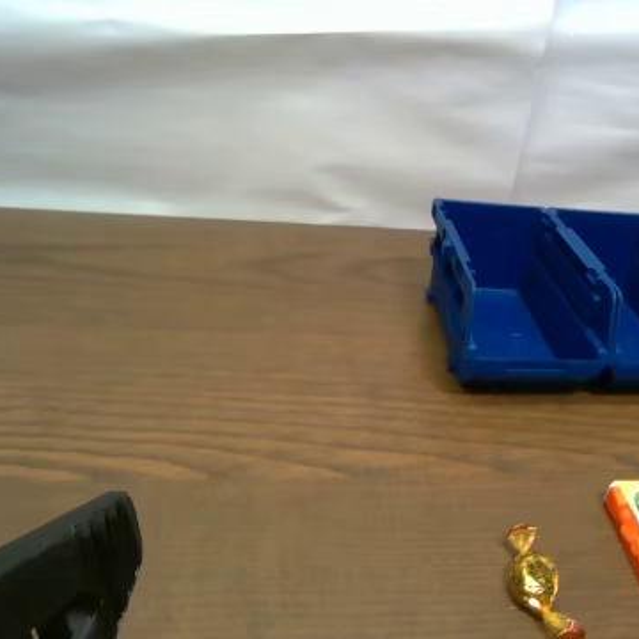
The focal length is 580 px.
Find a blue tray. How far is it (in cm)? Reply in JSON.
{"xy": [584, 295], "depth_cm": 39.9}
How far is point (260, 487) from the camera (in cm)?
31.2
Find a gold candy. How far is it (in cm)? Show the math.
Pixel: (533, 575)
Edge pixels: (514, 597), (557, 577)
Apparent size = √((557 − 514)² + (597 − 577)²) = 47 px
Actual size ≈ 2.3 cm
Distance from the camera = focal length × actual size ÷ apparent size = 580 × 2.3 ÷ 47 = 28.4 cm
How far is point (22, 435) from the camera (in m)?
0.322
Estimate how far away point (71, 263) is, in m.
0.488
